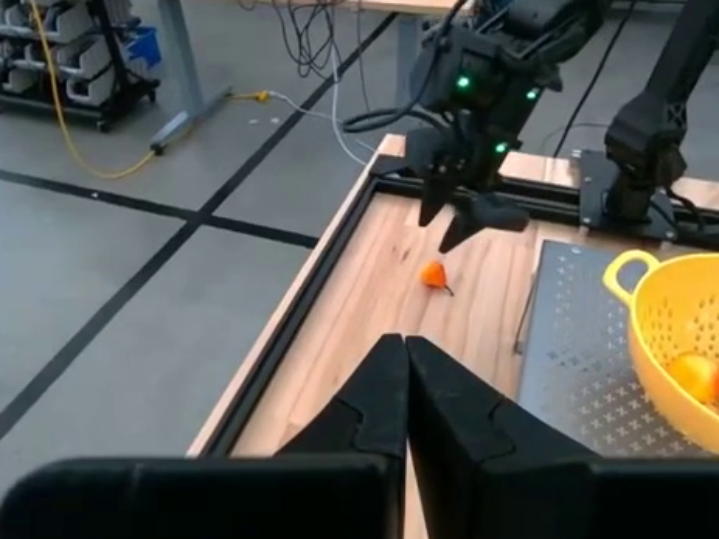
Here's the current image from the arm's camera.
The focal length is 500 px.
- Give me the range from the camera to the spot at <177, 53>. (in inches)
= 103.2
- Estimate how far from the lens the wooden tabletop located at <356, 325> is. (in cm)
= 59.3
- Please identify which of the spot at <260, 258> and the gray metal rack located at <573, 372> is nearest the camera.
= gray metal rack located at <573, 372>
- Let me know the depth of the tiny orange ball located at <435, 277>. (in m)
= 0.627
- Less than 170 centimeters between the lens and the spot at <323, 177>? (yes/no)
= No.
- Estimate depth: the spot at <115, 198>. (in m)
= 2.274
